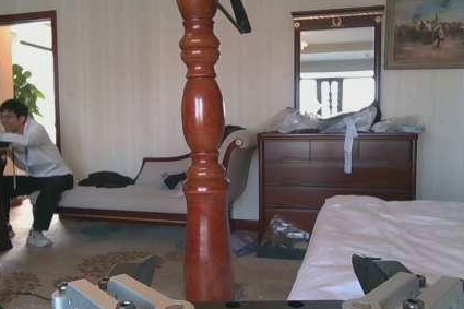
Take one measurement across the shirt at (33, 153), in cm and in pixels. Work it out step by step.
True span ≈ 32.6 cm
Edge pixels: (16, 165), (51, 142)
Span in pixels = sqrt((51 - 16)^2 + (165 - 142)^2) = 42 px
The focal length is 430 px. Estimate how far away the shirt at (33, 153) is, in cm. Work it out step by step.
Distance = focal length * true span / span in pixels = 430 * 32.6 / 42 = 333.8 cm
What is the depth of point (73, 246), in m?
3.377
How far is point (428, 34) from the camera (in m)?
3.438
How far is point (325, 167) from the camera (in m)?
3.260
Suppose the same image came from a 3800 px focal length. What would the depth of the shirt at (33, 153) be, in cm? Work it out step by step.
Distance = focal length * true span / span in pixels = 3800 * 32.6 / 42 = 2949.5 cm
